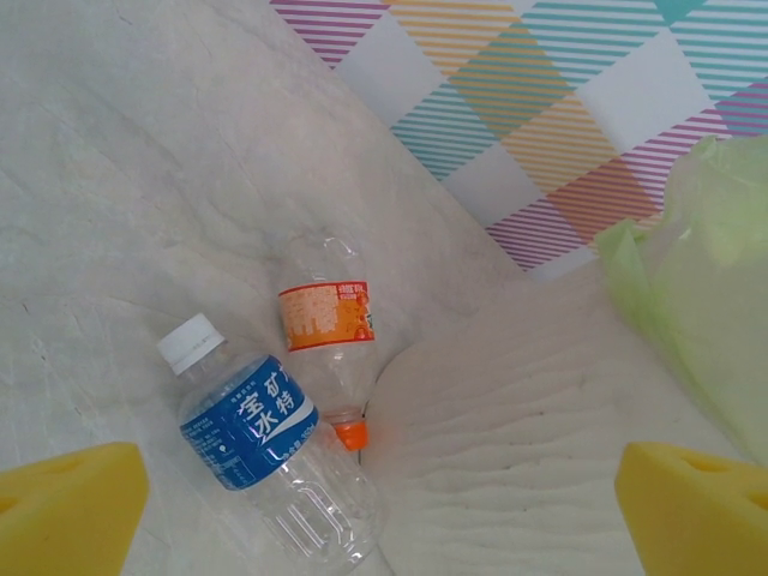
**Question:** Would the blue-label bottle @ 249,421 appear on the right or left if this photo were shown unmirrored?
**Answer:** left

**Question:** For a narrow frame that holds only half the photo, left or right, which half should go in so the blue-label bottle @ 249,421 is included?
**Answer:** left

